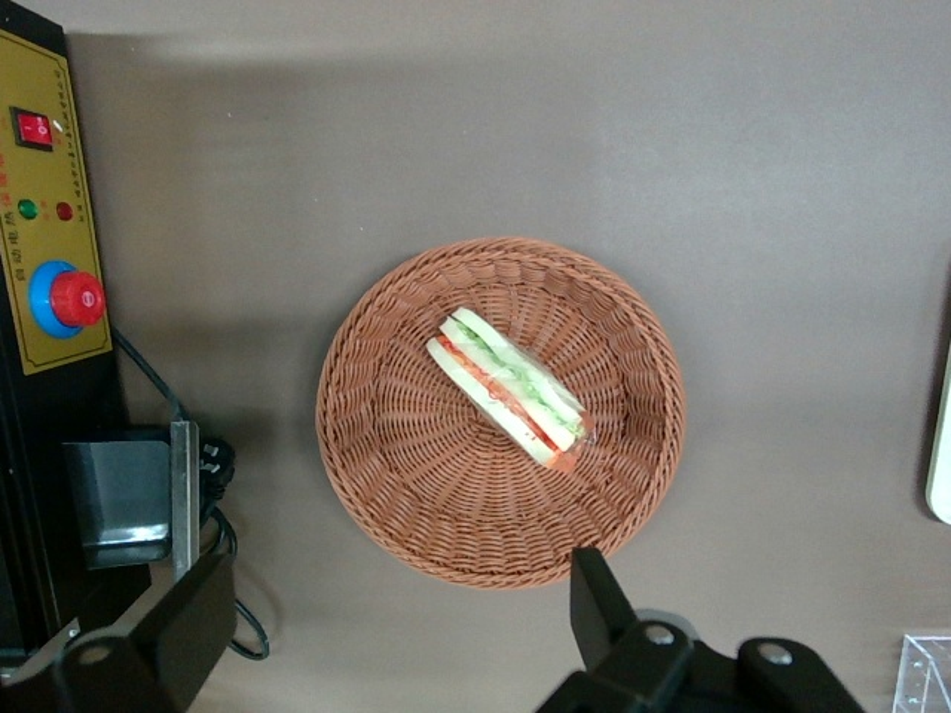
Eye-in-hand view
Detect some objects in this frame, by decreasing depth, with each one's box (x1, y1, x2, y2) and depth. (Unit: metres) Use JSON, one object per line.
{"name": "brown wicker basket", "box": [317, 238, 685, 588], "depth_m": 0.515}
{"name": "black yellow control box", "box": [0, 0, 149, 670], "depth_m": 0.435}
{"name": "wrapped sandwich", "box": [426, 307, 593, 472], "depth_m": 0.405}

